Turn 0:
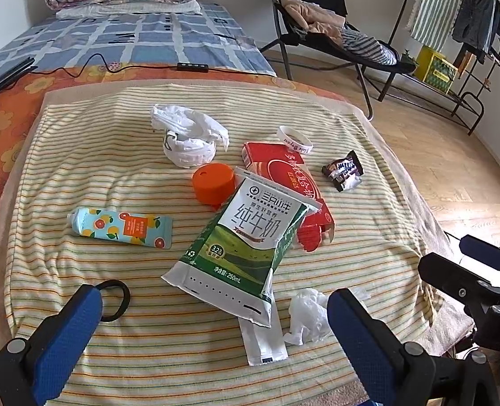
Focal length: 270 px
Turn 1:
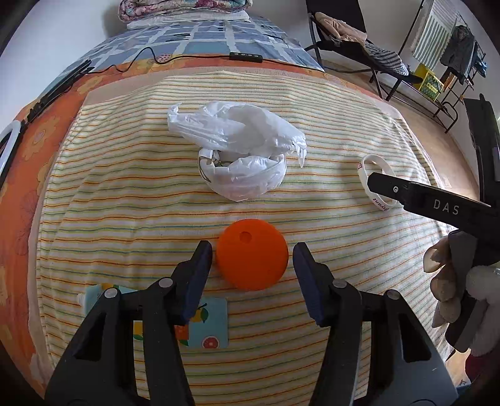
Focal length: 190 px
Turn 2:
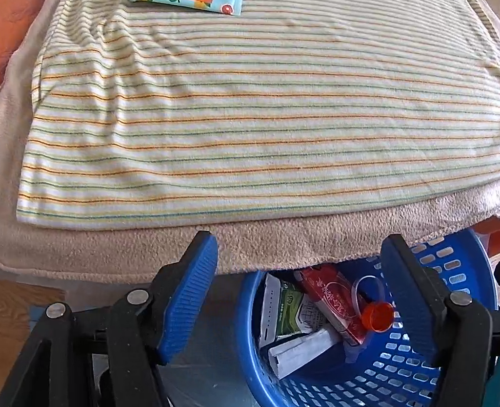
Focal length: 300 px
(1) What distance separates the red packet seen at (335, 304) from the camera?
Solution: 394 mm
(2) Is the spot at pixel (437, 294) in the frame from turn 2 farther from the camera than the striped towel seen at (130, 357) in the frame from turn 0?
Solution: nope
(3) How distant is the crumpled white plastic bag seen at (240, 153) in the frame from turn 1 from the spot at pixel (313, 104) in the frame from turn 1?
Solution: 179 mm
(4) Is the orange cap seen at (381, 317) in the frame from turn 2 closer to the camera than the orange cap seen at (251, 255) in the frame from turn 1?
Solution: nope
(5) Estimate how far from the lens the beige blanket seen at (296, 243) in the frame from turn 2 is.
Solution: 168 mm
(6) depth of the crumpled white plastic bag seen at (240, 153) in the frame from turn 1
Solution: 122 mm
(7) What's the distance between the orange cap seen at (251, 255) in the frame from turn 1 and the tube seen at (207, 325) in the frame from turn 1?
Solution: 57 mm
